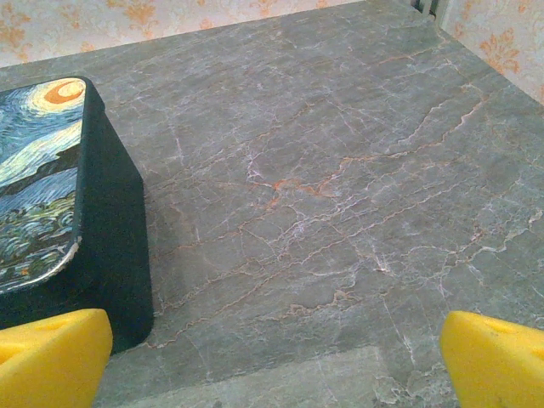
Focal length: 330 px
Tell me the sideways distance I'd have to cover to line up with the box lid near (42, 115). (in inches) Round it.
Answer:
Maybe 4 in to the left.
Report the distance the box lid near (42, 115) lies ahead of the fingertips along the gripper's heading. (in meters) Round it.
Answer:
Approx. 0.09 m.
